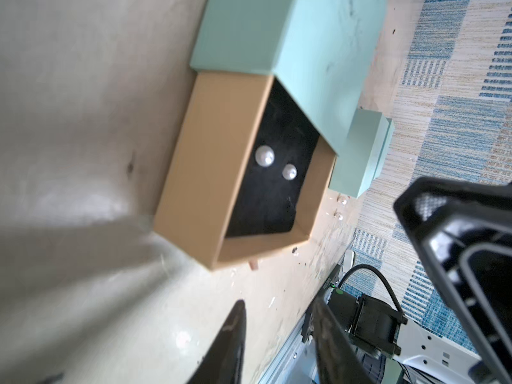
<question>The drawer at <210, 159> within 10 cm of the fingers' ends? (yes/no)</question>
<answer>yes</answer>
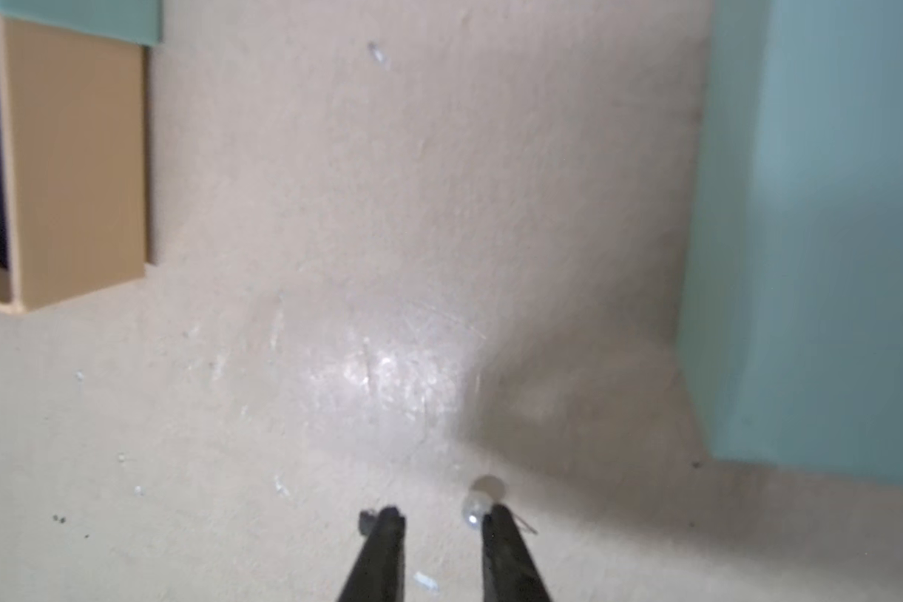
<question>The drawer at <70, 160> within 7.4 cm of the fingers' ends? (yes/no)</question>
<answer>no</answer>
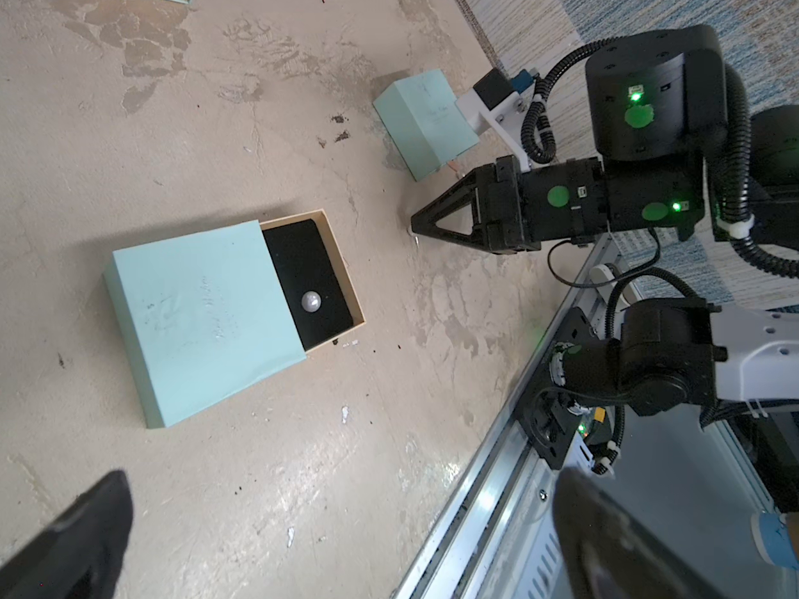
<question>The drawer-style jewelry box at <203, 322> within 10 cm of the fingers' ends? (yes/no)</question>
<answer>no</answer>
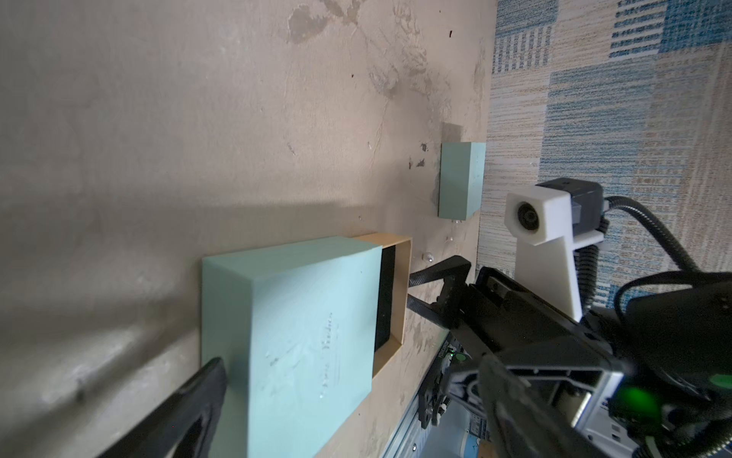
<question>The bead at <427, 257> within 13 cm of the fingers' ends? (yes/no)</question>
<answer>no</answer>
